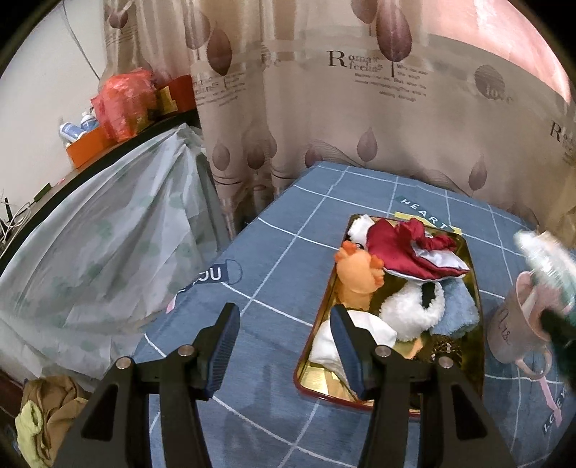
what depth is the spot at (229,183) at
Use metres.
The camera is 0.607 m from the spot at (229,183).
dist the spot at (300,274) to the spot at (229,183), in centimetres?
I get 42.5 cm.
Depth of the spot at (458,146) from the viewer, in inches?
I'd estimate 13.1 in.
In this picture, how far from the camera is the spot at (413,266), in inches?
Approximately 7.0 in.
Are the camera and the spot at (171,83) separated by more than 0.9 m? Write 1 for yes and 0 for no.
0
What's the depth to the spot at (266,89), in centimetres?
40.8 cm from the camera.
